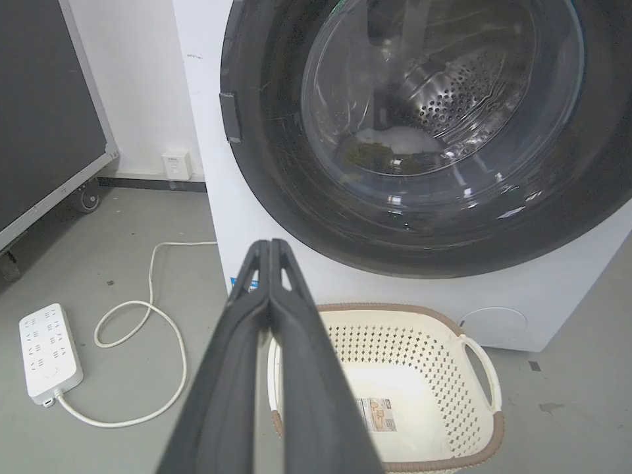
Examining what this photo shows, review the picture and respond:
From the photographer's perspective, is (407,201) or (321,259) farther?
(321,259)

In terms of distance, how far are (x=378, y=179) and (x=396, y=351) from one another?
1.069 ft

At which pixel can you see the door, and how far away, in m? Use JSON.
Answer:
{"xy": [612, 164], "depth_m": 0.372}

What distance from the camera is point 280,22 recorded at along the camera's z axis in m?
0.343

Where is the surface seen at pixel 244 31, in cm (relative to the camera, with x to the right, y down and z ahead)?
(-7.9, -22.8, 34.0)

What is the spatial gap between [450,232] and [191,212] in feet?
2.848

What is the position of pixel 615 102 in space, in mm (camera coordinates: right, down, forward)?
(302, -136, 344)

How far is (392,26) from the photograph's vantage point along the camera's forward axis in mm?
371

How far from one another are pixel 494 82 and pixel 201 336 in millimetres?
667

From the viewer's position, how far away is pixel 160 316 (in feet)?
2.339

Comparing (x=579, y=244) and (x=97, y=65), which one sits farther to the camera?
(x=97, y=65)

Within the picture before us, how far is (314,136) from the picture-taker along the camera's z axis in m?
0.447

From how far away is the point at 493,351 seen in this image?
681mm

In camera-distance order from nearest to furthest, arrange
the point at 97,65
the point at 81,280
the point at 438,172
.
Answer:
the point at 438,172 → the point at 81,280 → the point at 97,65

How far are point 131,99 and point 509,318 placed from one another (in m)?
1.185

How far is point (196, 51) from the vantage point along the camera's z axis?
0.375m

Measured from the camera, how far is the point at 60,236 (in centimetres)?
96.3

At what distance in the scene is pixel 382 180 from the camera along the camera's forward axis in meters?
0.491
